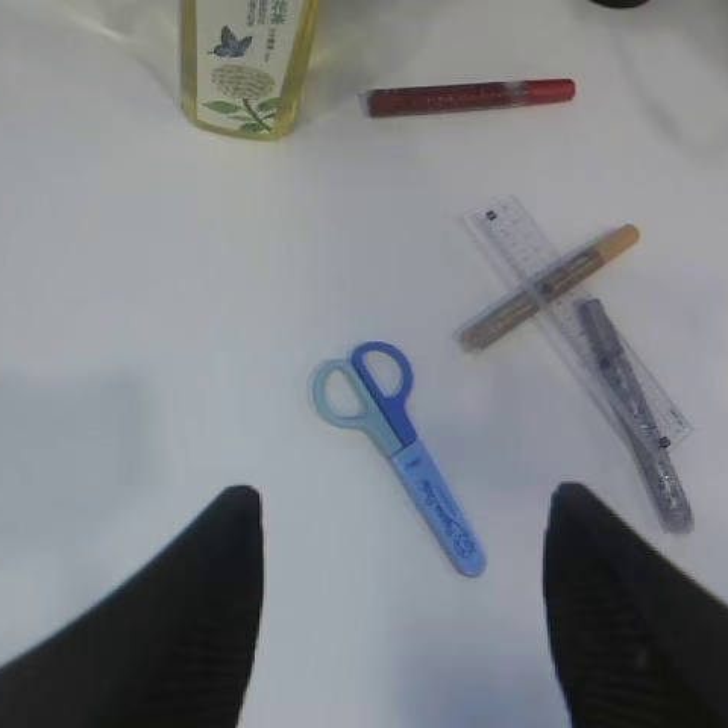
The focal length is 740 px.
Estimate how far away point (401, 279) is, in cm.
39.2
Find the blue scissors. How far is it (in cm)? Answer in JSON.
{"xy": [382, 417], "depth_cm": 36.0}
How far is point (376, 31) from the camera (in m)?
0.440
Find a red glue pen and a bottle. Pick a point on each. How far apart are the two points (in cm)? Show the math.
Red glue pen: at (467, 97), depth ≈ 43.1 cm
Bottle: at (244, 46), depth ≈ 32.9 cm
Gap across the image ≈ 10.9 cm
Depth gap = 43.1 - 32.9 = 10.2 cm
Distance = √(gap across the image² + depth gap²) = √(10.9² + 10.2²) = 14.9 cm
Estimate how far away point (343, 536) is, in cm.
34.4
